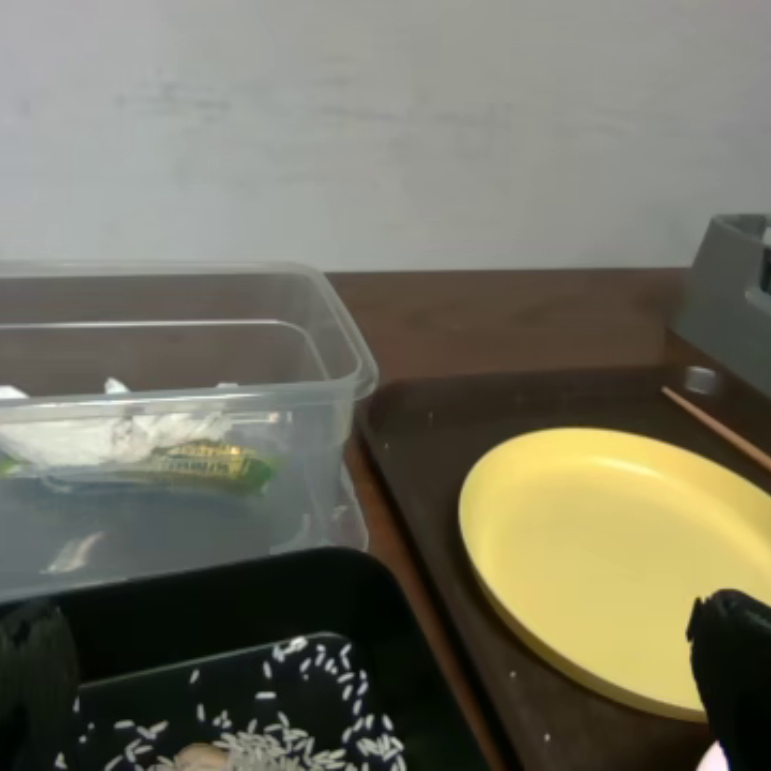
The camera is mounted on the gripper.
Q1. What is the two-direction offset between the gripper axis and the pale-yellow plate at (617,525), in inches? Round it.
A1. To center the pale-yellow plate at (617,525) on the tool axis, the gripper moves 5 inches to the right and 6 inches down.

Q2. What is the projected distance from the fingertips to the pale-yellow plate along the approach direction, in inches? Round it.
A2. The fingertips would draw level with the pale-yellow plate after a forward move of 9 inches.

